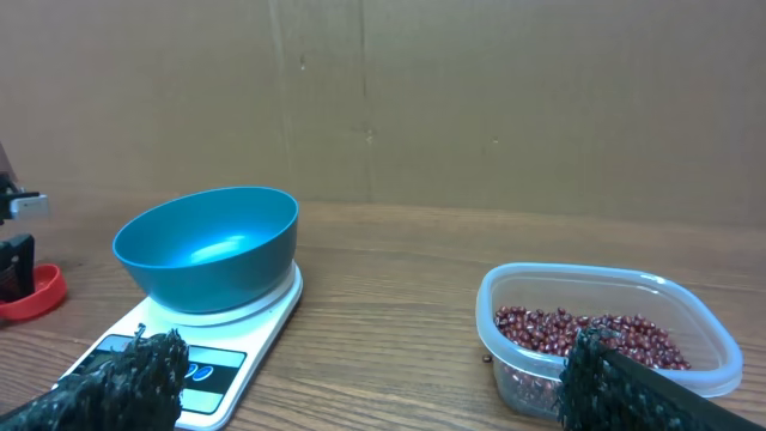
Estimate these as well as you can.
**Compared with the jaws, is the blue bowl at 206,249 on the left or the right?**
From what I can see, left.

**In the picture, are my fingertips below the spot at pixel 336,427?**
No.

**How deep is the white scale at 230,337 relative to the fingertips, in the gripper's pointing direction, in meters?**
The white scale at 230,337: 0.192 m.

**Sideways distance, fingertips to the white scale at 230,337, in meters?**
Should be 0.132 m left.

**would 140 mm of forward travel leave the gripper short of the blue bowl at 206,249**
yes

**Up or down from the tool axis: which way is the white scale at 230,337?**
Shift down.

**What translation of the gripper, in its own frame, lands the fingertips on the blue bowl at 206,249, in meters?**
The gripper should go 0.198 m left, 0.148 m down and 0.309 m forward.

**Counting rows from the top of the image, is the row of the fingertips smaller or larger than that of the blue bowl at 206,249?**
The row number is larger for the fingertips.

